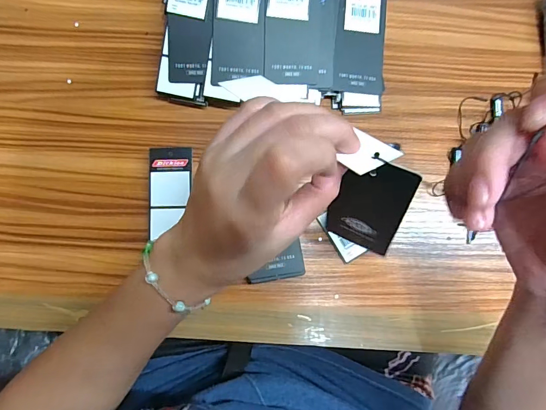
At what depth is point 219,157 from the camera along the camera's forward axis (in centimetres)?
17.8

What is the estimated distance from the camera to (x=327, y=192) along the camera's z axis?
0.641 ft

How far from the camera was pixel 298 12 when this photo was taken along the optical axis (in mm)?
328

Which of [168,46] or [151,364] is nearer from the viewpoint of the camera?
[168,46]

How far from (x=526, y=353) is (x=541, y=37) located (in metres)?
0.324

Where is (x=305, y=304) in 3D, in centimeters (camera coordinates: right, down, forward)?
(2.9, 9.0, 33.6)

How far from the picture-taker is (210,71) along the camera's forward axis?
1.088ft

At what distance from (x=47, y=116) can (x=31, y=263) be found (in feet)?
0.460

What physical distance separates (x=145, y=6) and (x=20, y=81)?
14.5 centimetres

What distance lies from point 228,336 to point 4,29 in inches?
14.62

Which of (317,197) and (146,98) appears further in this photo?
(146,98)

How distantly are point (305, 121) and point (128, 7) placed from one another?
0.306 meters

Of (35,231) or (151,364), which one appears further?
(151,364)

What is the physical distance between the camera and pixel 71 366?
24.8cm

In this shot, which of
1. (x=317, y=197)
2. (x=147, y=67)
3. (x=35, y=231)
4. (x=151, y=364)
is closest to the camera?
(x=317, y=197)

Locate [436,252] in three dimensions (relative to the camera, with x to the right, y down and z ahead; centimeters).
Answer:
(15.3, 4.4, 35.4)

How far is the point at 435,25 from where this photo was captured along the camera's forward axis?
0.385m

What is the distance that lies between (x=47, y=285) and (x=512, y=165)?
35.9cm

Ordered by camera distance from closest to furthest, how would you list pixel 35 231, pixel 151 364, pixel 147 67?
pixel 35 231
pixel 147 67
pixel 151 364

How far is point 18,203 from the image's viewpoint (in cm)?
32.7

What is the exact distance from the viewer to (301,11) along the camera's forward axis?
1.077ft

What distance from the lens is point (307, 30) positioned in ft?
1.094

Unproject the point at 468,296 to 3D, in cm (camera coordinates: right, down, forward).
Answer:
(17.8, 8.4, 34.8)
